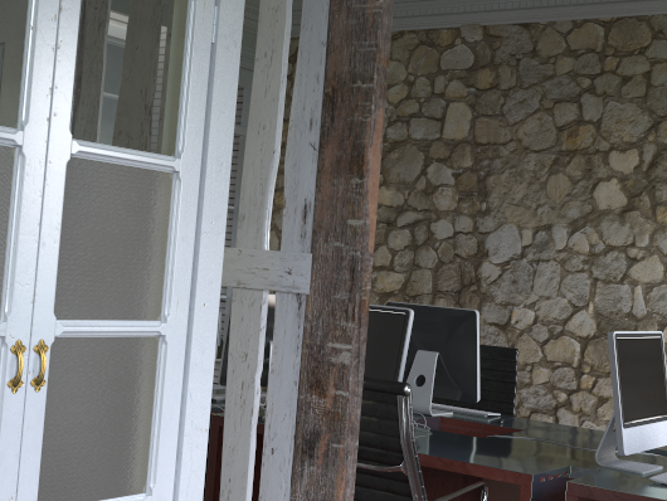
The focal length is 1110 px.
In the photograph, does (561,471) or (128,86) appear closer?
(128,86)

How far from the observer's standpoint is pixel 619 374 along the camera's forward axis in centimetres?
376

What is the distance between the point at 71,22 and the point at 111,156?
0.34 meters

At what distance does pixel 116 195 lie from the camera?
2.80 meters

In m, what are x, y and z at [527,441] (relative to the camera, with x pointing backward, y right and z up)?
(-4.39, 0.77, -0.75)

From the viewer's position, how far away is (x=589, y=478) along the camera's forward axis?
3641mm

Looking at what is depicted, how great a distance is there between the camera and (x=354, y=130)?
3.19m

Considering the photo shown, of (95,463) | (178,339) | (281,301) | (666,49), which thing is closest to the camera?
(95,463)

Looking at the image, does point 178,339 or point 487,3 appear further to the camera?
point 487,3

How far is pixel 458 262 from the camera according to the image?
20.6 feet

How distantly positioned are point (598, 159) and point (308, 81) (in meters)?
2.89

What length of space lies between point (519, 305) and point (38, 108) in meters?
3.89

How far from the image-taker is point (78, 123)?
2.69 metres

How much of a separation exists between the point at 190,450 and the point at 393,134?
151 inches

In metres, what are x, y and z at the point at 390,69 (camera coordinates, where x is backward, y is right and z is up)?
(-6.61, 0.34, 1.07)

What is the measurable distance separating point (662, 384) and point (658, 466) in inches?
12.1

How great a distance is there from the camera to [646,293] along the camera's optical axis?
561cm

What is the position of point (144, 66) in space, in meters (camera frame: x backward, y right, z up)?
(-2.84, -0.48, 0.47)

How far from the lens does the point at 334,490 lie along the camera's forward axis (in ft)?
10.4

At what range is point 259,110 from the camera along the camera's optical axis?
3417 millimetres

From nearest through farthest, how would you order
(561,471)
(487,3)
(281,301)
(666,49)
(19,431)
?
(19,431)
(281,301)
(561,471)
(666,49)
(487,3)

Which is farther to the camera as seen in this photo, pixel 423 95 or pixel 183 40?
pixel 423 95

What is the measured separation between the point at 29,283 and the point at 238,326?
94 centimetres
